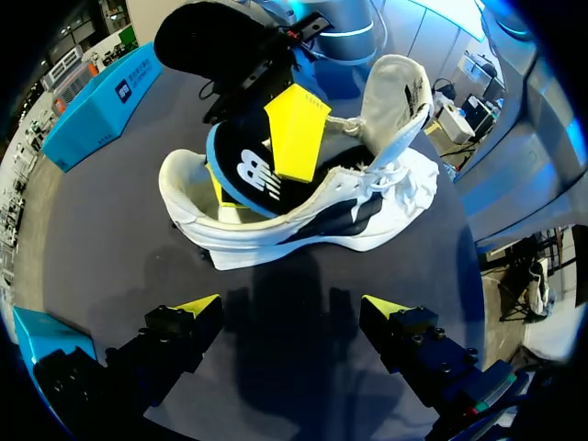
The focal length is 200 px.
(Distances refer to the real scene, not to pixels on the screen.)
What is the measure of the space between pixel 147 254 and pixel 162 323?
193 millimetres

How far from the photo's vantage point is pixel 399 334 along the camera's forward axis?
63 millimetres

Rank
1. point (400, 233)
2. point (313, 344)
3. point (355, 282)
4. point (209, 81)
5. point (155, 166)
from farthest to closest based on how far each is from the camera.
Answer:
point (209, 81)
point (155, 166)
point (400, 233)
point (355, 282)
point (313, 344)

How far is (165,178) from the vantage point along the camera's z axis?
3.99 inches

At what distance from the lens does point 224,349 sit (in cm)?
16.4

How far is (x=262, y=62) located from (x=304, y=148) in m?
0.075

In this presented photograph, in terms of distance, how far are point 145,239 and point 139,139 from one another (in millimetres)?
224

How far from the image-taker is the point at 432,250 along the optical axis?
208 mm

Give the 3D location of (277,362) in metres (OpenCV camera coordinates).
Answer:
(-0.016, 0.140, 0.162)

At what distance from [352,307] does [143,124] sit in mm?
490

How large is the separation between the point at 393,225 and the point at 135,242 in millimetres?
317

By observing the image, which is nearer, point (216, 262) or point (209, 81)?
point (216, 262)

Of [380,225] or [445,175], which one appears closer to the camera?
[380,225]

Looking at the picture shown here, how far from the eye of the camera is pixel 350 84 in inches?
13.00

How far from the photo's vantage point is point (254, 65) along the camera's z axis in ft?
0.326

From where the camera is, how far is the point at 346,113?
0.945 ft

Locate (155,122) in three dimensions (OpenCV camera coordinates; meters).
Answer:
(-0.274, -0.205, 0.277)

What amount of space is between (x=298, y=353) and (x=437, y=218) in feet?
0.838

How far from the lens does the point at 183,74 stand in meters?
0.352

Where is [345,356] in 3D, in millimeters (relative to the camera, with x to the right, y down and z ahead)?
(56, 138, 166)

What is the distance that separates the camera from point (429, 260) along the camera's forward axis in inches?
8.00

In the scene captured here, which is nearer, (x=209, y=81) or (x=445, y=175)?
(x=445, y=175)

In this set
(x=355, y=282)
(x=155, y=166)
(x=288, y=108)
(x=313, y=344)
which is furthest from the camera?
(x=155, y=166)
